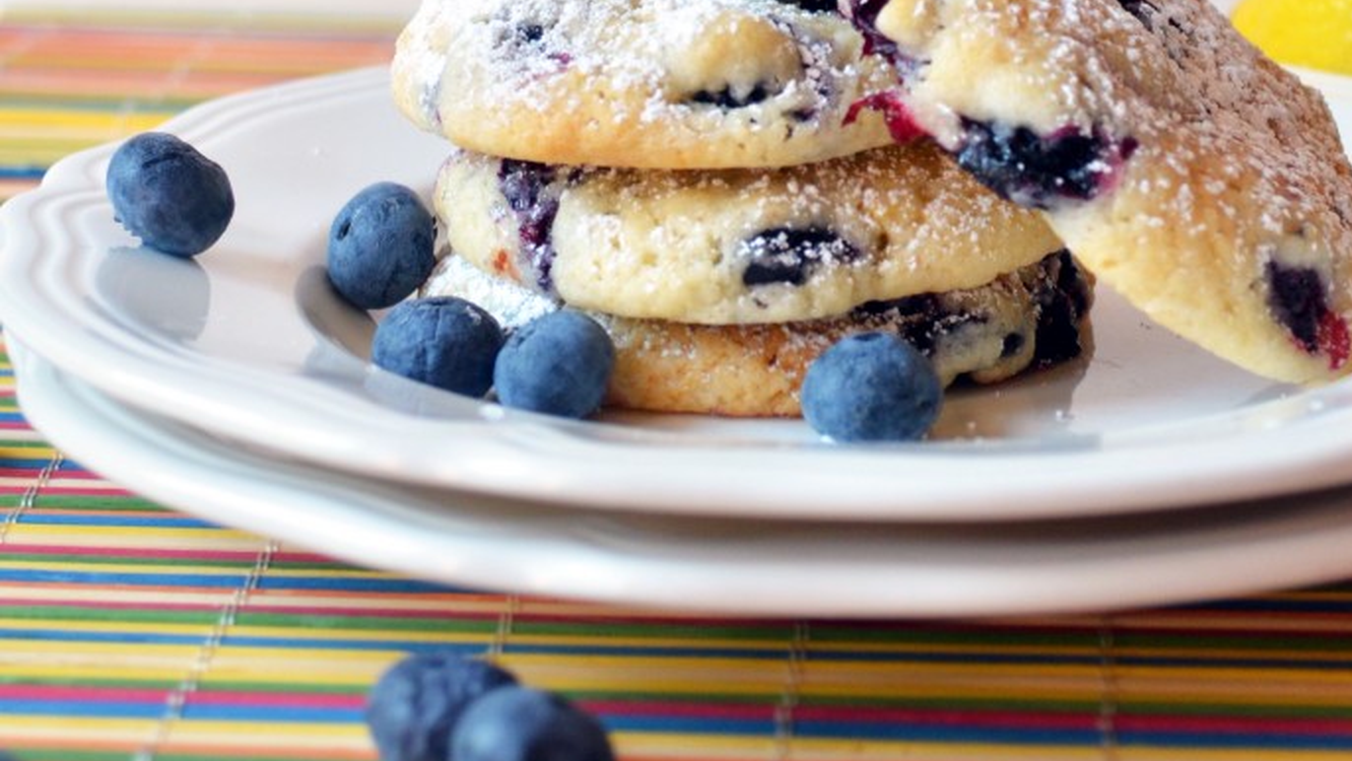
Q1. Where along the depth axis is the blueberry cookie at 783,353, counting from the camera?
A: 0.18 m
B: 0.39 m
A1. B

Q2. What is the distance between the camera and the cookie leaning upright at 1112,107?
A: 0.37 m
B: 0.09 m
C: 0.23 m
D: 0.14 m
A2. A

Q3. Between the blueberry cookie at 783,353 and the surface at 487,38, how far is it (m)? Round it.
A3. 0.05 m.

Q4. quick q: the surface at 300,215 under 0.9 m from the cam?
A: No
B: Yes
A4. B

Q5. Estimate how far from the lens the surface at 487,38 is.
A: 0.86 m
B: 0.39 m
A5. B

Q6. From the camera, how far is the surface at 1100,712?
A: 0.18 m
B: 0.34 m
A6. B

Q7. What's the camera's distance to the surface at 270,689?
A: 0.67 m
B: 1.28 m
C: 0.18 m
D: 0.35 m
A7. D

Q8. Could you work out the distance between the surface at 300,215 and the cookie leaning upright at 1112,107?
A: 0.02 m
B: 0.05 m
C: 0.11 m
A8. C

